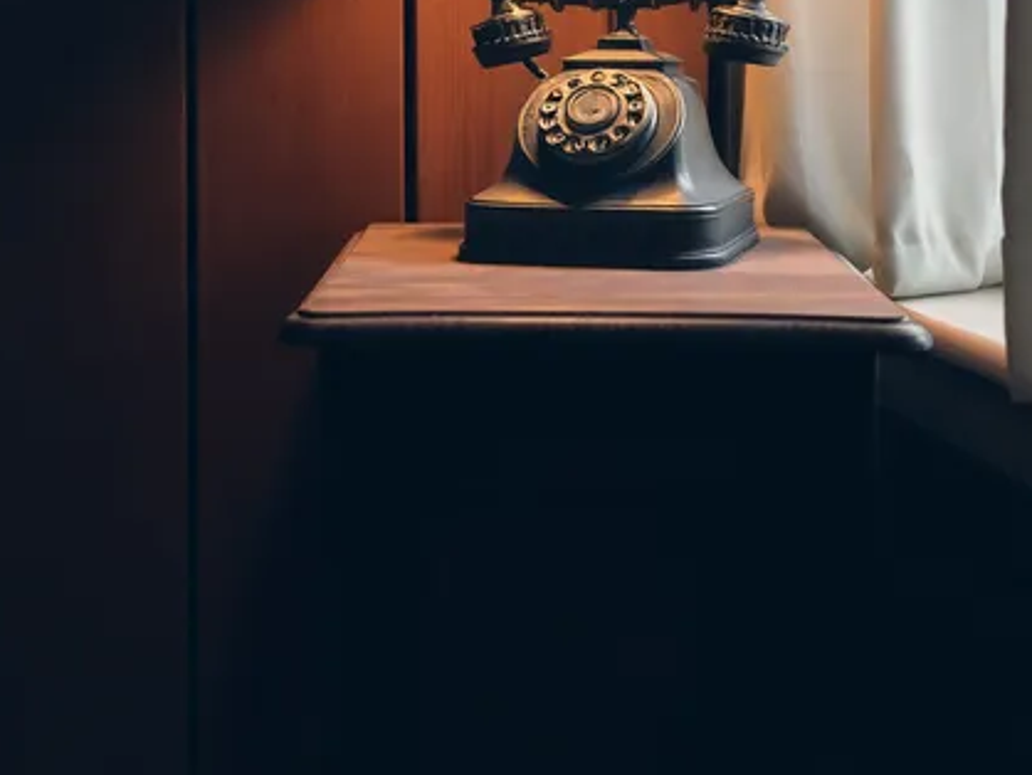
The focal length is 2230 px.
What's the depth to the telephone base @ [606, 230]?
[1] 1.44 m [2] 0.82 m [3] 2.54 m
1
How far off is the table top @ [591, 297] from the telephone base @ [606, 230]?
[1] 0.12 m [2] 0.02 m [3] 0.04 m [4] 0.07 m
1
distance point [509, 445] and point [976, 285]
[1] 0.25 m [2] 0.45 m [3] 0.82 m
2
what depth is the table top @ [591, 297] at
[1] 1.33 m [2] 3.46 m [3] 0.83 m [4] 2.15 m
1
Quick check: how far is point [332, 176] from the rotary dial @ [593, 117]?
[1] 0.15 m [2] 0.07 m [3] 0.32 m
3
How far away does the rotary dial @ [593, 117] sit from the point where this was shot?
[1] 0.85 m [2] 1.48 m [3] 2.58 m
2
